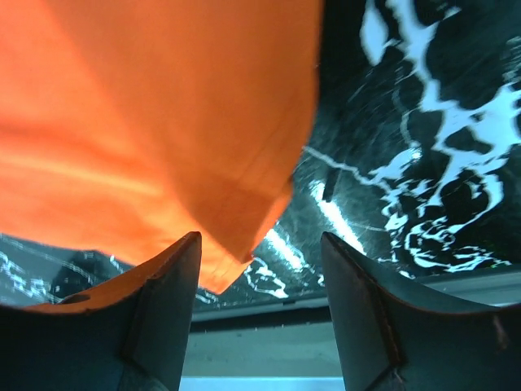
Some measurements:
**Determine if the end effector, advanced 2 in along its pointing direction, would still be short of the orange cloth seen at column 156, row 117.**
No

**The gripper needs to line up with the orange cloth seen at column 156, row 117; what side-to-side move does that take (inches)?**
1.6 left

